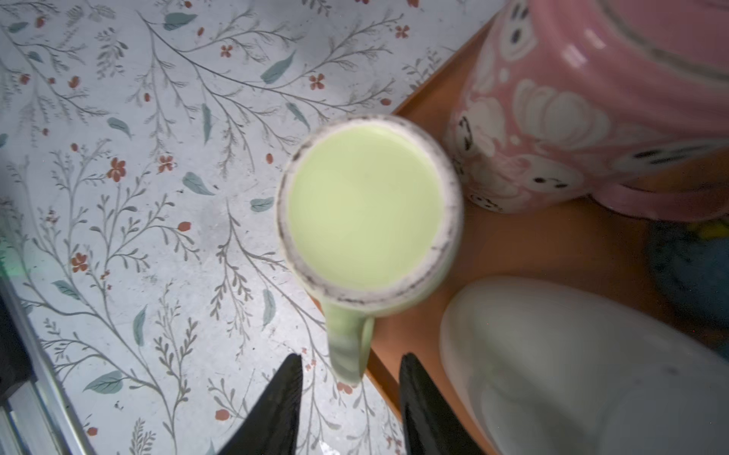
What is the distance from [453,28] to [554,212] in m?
0.146

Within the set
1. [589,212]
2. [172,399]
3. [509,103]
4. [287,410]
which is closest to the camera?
[287,410]

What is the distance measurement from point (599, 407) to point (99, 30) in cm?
40.8

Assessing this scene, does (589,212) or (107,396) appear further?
(107,396)

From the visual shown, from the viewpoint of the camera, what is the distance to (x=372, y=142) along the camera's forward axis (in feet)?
0.269

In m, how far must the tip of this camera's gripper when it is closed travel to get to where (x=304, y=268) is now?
0.042

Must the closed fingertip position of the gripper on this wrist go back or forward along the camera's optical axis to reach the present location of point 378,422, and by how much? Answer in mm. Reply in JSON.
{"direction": "forward", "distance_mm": 72}

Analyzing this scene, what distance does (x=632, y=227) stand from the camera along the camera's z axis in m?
0.159

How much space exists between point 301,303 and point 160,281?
0.377ft

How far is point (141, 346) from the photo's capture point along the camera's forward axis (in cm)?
19.5

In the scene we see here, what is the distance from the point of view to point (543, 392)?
7.6 centimetres

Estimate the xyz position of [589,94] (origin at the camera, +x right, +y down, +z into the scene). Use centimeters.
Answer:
(6.5, -3.2, 6.9)

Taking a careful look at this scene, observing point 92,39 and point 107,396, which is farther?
point 92,39

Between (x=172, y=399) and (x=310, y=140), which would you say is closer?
(x=310, y=140)

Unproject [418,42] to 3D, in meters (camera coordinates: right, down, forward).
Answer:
(0.052, -0.130, 0.197)

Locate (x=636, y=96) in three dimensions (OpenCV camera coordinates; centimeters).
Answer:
(7.1, -2.9, 6.4)

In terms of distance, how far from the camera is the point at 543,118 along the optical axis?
8.5cm

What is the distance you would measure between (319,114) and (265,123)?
0.143 ft

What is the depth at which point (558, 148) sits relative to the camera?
0.294 feet

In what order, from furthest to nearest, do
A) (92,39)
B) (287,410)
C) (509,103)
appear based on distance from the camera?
(92,39) > (509,103) > (287,410)

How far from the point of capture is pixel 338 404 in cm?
17.1

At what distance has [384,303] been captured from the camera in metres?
0.074

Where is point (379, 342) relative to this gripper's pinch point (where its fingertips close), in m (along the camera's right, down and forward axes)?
(0.020, 0.025, 0.076)

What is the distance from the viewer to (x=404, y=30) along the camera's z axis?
0.200 meters

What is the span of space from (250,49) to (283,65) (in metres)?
0.034

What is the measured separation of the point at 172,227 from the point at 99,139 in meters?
0.108

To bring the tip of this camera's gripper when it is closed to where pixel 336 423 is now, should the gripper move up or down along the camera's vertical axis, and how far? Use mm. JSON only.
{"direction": "down", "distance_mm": 76}
